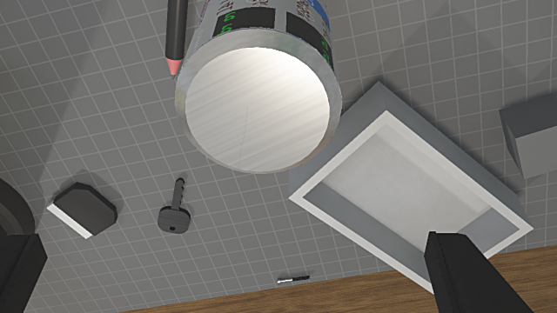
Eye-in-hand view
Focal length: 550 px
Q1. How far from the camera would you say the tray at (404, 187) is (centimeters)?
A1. The tray at (404, 187) sits about 35.5 centimeters away.

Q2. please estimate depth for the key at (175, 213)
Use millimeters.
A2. Roughly 371 millimeters.

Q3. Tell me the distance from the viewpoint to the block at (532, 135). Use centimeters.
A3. Estimated at 29.8 centimeters.

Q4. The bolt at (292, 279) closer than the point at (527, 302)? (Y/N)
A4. Y

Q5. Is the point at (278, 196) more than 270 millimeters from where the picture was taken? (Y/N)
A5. Y

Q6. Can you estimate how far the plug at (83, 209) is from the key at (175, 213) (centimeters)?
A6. My estimate is 6.0 centimeters.

